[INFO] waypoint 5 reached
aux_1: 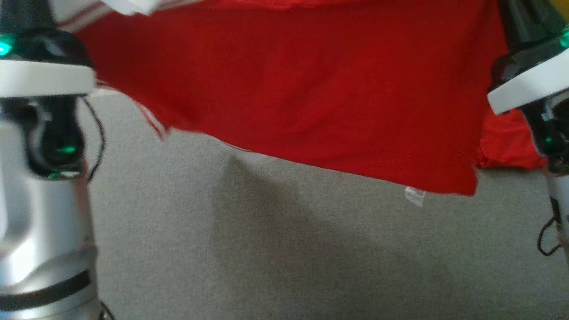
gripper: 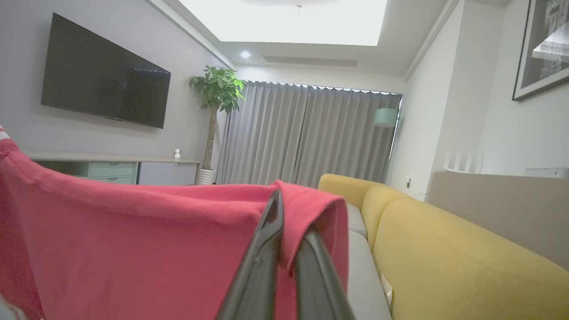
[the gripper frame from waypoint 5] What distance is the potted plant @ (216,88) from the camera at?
The potted plant @ (216,88) sits about 3.24 meters away.
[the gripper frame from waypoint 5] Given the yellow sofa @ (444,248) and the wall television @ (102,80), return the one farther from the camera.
The wall television is more distant.
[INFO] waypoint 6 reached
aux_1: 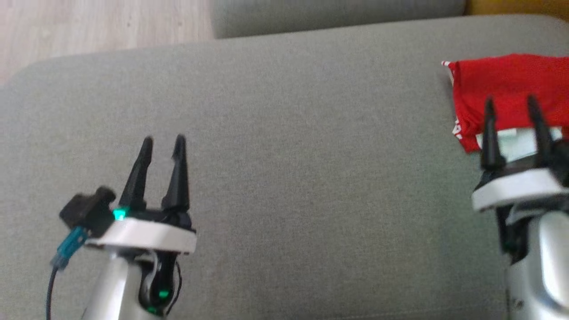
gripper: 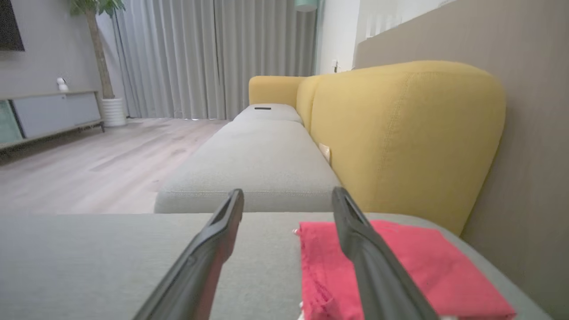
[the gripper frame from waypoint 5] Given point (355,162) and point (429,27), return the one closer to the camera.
point (429,27)
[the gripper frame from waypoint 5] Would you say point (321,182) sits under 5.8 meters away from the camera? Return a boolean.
True
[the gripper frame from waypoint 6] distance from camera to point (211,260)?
0.08 meters or so.
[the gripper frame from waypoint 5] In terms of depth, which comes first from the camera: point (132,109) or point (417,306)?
Point (417,306) is closer to the camera.
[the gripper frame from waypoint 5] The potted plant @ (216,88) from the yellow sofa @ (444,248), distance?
They're about 3.38 meters apart.
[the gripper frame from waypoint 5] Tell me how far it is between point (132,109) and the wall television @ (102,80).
Best guess: 0.38 meters.
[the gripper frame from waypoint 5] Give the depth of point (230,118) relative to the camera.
Looks like 4.25 meters.
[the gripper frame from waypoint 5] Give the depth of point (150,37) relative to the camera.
2.48 meters.
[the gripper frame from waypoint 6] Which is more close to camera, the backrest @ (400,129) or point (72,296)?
Closer: point (72,296)
